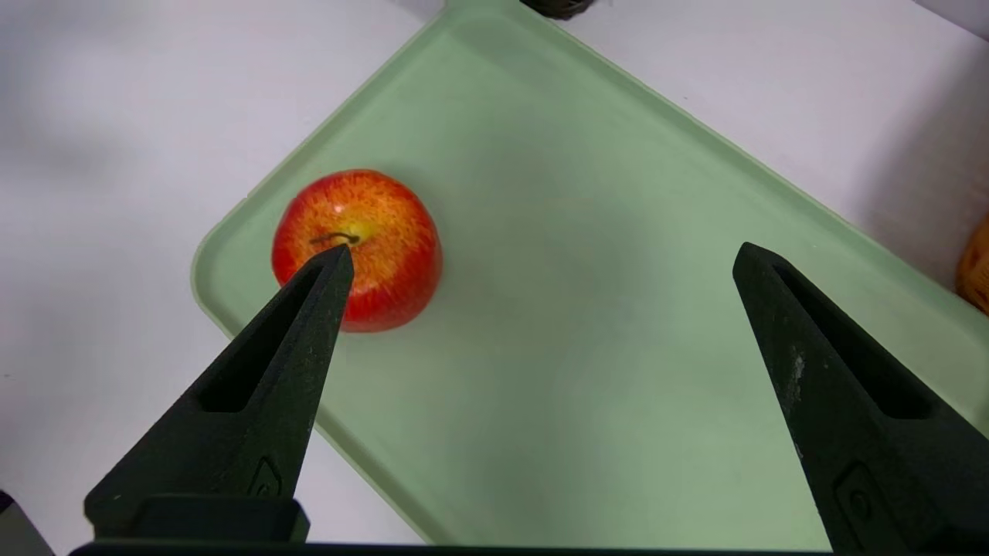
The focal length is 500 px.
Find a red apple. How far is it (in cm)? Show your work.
Pixel: (355, 209)
Edge pixels: (293, 199), (430, 298)
Size in pixels = √((430 − 293)² + (298 − 199)²) = 169 px
Physical size ≈ 7.7 cm
Depth = focal length × physical size / size in pixels = 500 × 7.7 / 169 = 22.8 cm
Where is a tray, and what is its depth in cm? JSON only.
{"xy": [554, 419], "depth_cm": 26.0}
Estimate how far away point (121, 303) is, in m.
0.294
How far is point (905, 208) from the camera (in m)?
0.278
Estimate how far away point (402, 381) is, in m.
0.270
